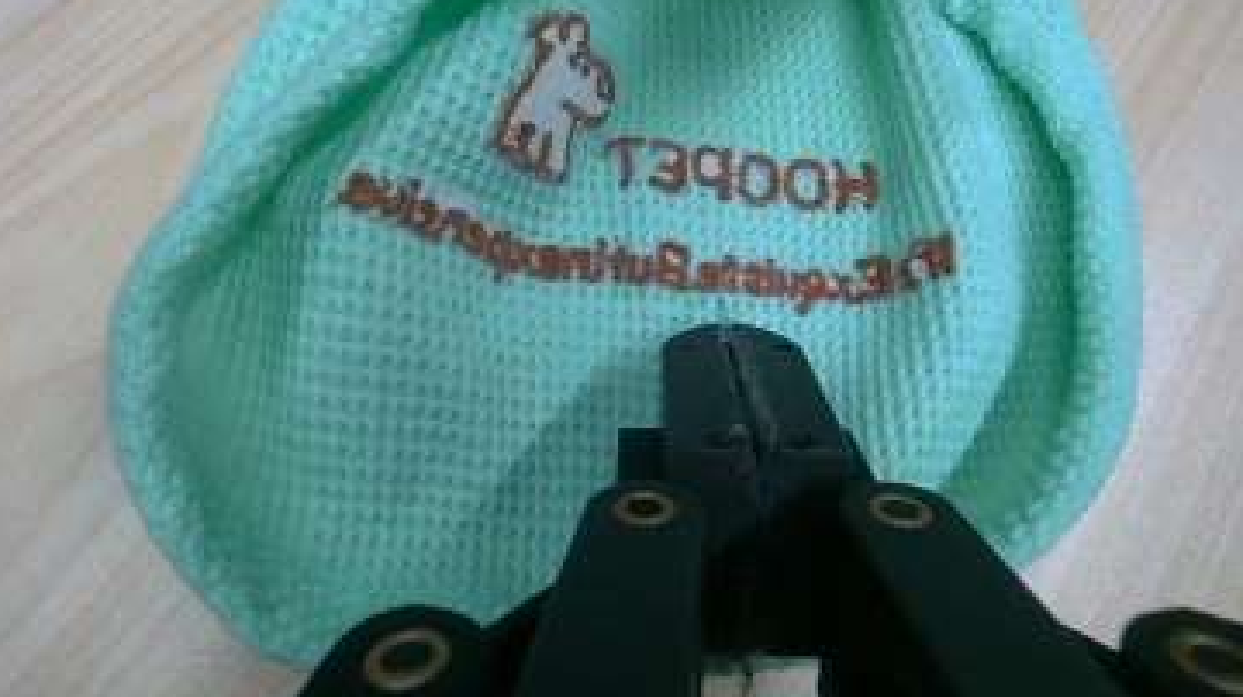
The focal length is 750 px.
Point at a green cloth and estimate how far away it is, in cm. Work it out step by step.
Location: (581, 143)
Edges: (122, 296), (1137, 296)
Span in the image = 1137 - 122 = 1015 px
Physical span ≈ 14.5 cm
Distance = focal length * physical span / span in the image = 750 * 14.5 / 1015 = 10.7 cm
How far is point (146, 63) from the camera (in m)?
0.121
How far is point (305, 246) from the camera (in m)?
0.089
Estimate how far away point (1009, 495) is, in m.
0.112
